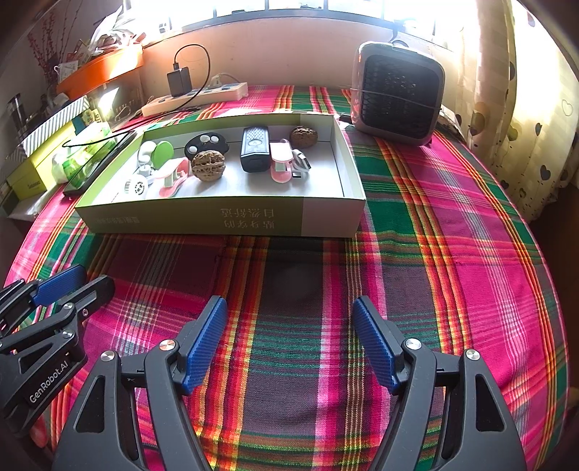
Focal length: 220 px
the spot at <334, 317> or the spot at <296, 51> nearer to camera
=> The spot at <334, 317> is nearer.
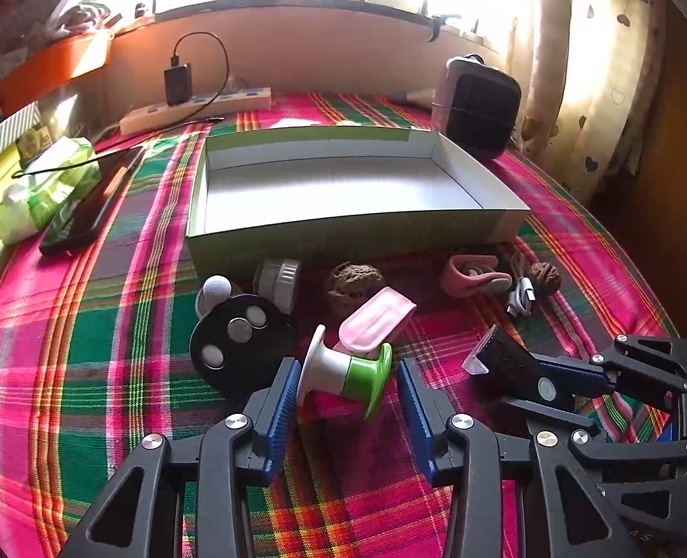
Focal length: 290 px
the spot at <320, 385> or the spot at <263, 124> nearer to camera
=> The spot at <320, 385> is nearer.
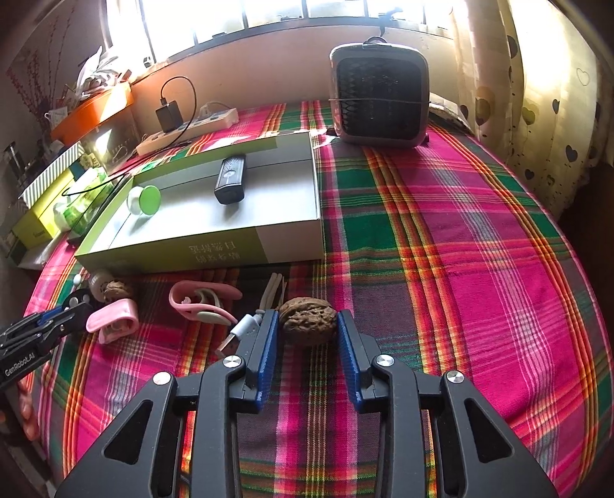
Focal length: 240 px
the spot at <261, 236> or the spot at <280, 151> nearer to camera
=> The spot at <261, 236> is nearer.
